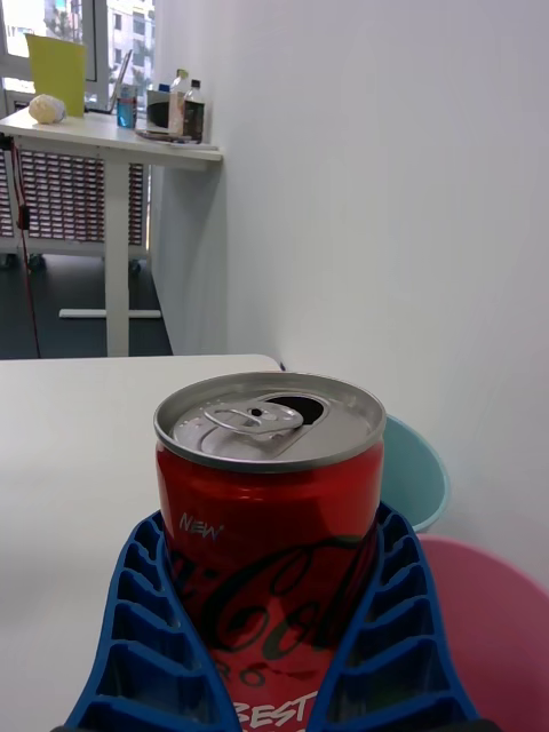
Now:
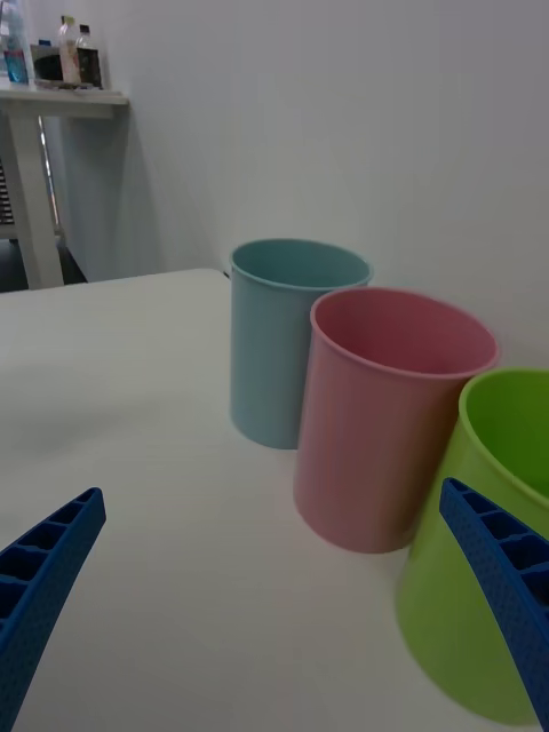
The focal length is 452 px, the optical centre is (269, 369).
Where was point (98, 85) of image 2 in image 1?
[198, 137]
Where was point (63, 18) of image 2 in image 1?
[178, 72]
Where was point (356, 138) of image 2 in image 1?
[458, 280]
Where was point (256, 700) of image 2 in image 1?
out of view
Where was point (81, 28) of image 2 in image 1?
[193, 82]
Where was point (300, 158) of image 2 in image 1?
[384, 276]
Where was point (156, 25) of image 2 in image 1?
[259, 93]
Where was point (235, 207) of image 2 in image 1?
[304, 301]
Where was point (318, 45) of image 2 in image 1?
[428, 156]
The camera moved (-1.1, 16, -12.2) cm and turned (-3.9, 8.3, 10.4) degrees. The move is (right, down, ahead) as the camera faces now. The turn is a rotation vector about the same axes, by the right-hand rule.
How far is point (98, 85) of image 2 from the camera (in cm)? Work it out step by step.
Same point in image 1: (198, 137)
Lens distortion: too large to triangulate
Depth ≈ 151.4 cm
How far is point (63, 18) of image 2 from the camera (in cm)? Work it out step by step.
Same point in image 1: (178, 72)
Lens distortion: too large to triangulate
Depth ≈ 145.9 cm
